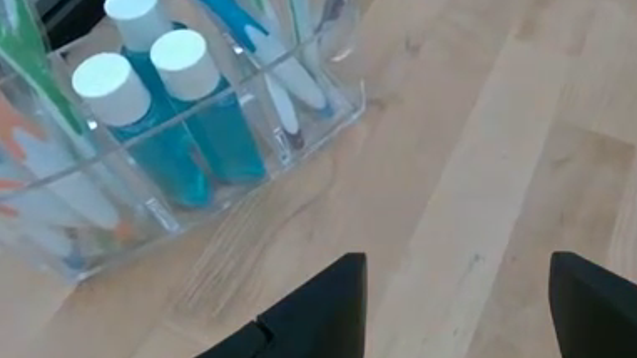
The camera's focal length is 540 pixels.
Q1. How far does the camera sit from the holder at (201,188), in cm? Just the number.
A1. 28.1

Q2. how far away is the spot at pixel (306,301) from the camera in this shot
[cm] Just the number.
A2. 8.3

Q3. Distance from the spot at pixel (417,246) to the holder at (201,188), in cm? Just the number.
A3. 11.1

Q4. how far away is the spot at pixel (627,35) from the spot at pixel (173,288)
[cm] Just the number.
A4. 30.6

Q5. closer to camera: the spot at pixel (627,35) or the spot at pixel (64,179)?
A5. spot at pixel (64,179)

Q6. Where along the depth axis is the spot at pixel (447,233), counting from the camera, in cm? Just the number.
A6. 27.0

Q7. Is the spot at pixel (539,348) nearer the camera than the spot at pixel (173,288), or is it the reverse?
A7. spot at pixel (539,348)

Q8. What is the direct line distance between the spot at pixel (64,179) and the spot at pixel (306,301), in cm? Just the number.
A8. 17.8

